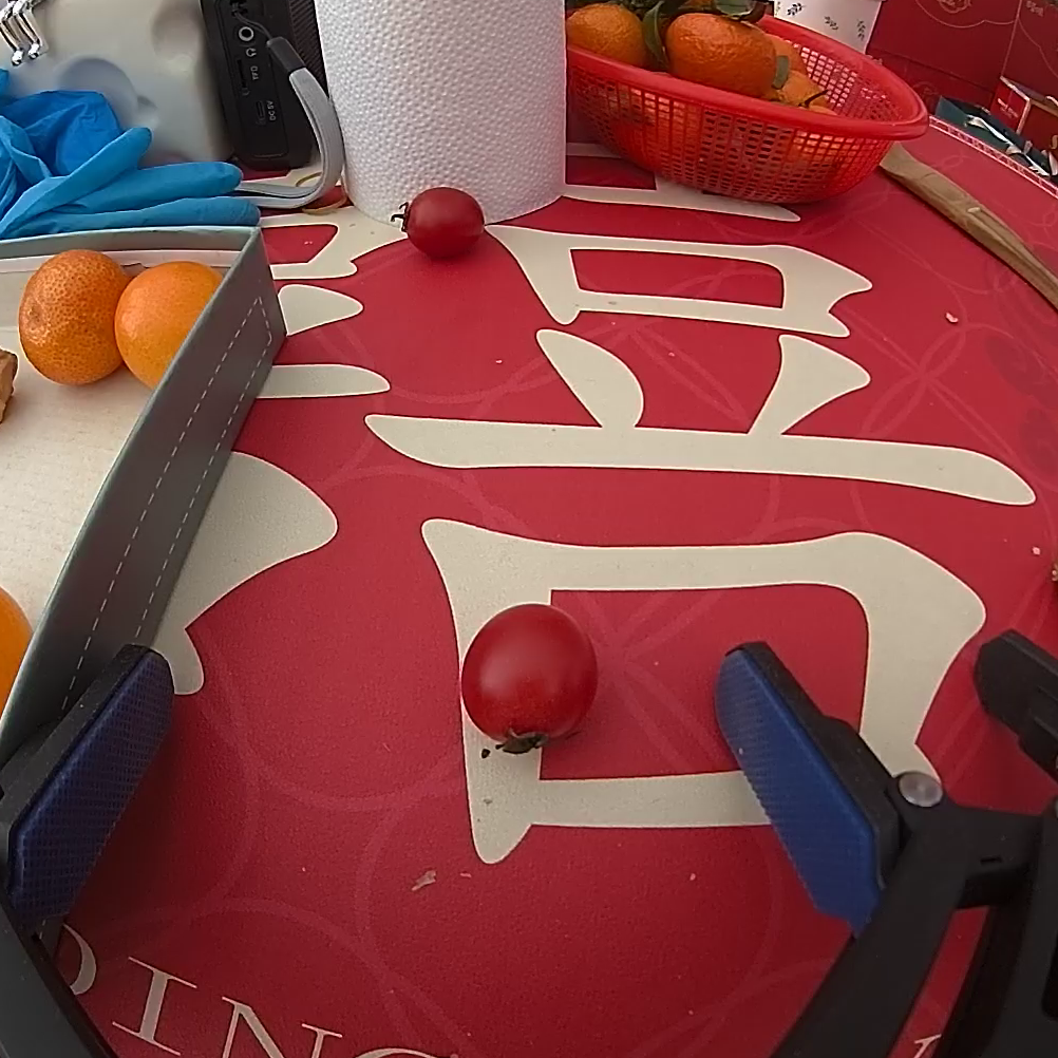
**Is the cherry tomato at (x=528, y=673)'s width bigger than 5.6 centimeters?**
no

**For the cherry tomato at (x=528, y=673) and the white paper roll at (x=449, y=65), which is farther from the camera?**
the white paper roll

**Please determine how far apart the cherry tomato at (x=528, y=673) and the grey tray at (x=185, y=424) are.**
approx. 8.2 centimeters

